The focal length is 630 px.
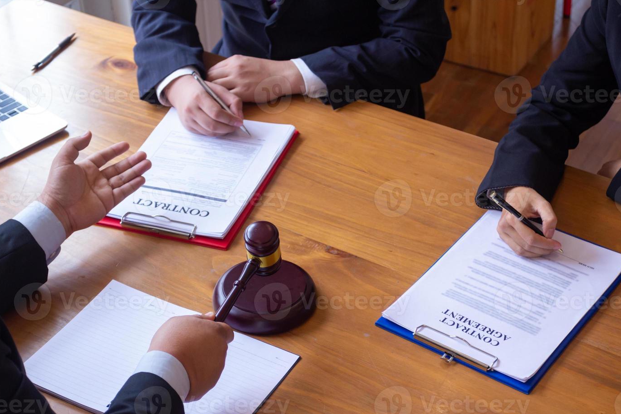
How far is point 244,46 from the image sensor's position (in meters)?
1.72

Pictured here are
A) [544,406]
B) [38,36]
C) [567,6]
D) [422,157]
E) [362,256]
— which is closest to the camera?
[544,406]

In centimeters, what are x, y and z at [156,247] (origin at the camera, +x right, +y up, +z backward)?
(-25, -7, -104)

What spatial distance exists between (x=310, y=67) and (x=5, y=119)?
25.5 inches

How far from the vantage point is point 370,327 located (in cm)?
91

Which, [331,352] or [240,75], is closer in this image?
[331,352]

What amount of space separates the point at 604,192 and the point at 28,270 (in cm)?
97

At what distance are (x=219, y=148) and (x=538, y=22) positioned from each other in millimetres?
2532

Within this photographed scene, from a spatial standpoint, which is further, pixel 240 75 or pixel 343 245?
pixel 240 75

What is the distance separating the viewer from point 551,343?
2.87 ft

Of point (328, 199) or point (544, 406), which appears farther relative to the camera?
point (328, 199)

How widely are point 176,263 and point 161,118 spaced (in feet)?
1.40

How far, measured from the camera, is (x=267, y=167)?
1175 mm

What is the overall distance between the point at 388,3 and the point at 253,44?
406mm

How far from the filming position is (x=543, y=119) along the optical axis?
122 cm

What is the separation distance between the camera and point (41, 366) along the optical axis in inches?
33.6

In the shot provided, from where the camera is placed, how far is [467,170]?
46.0 inches

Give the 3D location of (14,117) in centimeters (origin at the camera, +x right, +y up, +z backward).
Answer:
(-62, 19, -132)

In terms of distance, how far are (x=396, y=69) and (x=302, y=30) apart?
284mm

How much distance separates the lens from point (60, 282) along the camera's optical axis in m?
0.99

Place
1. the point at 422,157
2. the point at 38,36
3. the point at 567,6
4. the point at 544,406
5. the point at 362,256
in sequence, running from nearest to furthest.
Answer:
the point at 544,406 → the point at 362,256 → the point at 422,157 → the point at 38,36 → the point at 567,6

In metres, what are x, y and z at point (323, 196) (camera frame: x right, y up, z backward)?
(0.02, 0.02, -1.13)

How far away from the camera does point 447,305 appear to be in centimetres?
93
